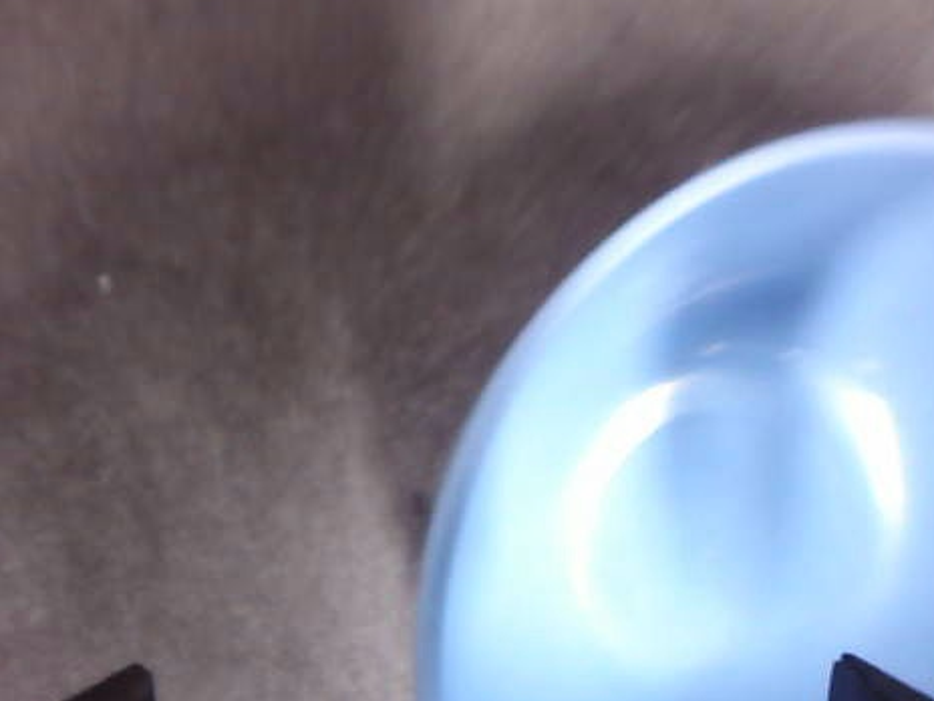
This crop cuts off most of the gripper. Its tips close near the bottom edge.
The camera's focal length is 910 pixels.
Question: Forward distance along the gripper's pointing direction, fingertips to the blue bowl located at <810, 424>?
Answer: 63 mm in the pointing direction.

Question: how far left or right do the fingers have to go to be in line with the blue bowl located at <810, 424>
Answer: 60 mm to the right or so.

